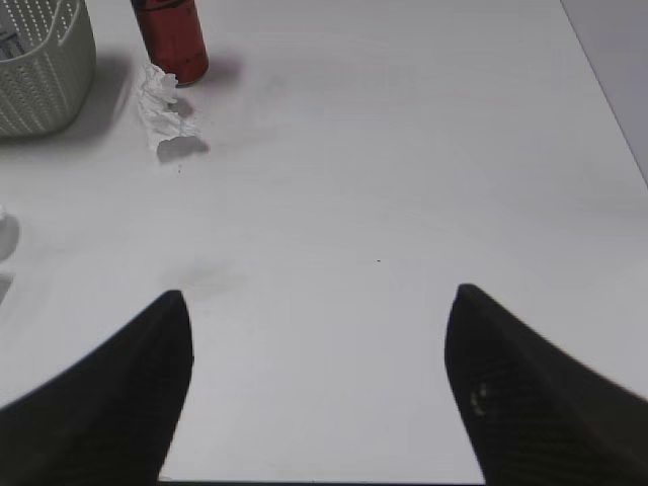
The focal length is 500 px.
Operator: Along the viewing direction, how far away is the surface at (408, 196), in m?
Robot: 0.41 m.
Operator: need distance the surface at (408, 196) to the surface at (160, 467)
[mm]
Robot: 332 mm.
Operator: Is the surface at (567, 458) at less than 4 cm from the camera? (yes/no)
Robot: No.
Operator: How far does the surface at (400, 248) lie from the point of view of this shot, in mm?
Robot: 381 mm.
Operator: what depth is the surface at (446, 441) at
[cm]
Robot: 30 cm.
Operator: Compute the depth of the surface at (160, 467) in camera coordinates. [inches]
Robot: 4 in.
